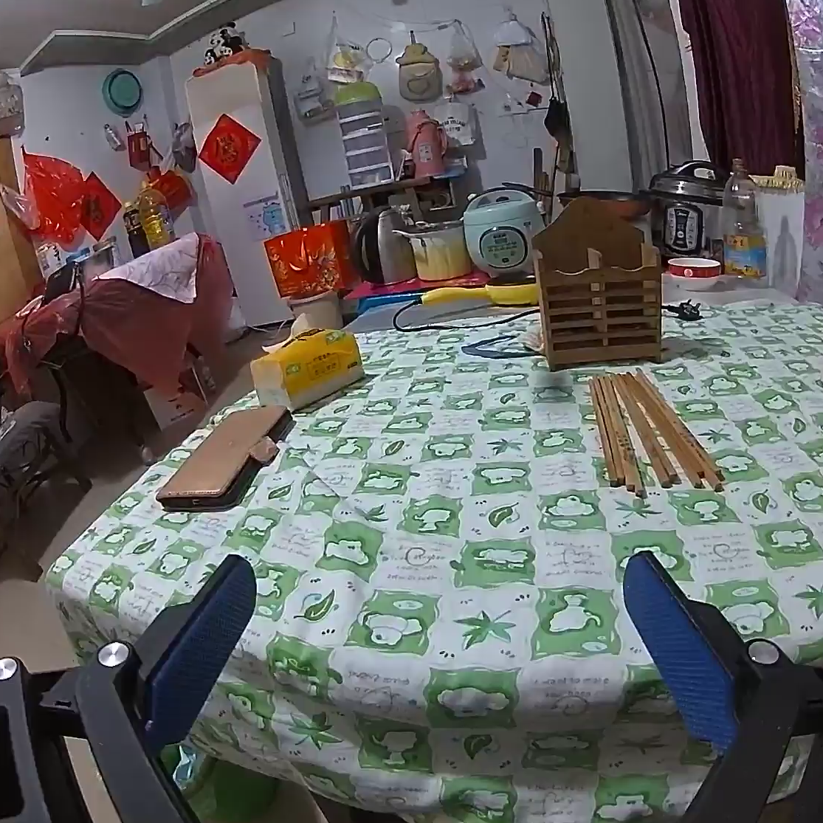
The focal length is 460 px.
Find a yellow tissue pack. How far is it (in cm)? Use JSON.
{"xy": [308, 367], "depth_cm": 51.9}
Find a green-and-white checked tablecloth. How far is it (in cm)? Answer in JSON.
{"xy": [441, 541], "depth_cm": 28.3}
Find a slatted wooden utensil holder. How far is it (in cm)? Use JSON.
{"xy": [599, 297], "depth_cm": 47.9}
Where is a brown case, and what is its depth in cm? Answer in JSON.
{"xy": [226, 456], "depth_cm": 39.8}
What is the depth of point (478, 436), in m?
0.406
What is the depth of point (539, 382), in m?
0.493
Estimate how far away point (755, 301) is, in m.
0.647
